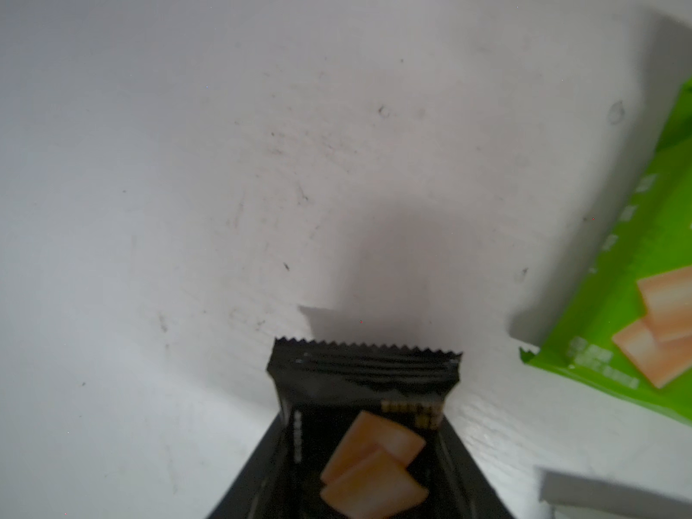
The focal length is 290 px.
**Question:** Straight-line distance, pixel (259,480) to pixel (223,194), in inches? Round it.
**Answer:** 3 inches

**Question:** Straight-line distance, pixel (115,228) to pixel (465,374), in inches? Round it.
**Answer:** 5 inches

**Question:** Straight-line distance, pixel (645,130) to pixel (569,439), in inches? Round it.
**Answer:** 3 inches

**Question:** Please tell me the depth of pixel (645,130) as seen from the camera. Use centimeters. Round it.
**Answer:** 7 centimeters

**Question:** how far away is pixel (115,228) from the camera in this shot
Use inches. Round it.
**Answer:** 4 inches

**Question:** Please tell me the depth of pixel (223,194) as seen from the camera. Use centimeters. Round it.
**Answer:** 9 centimeters

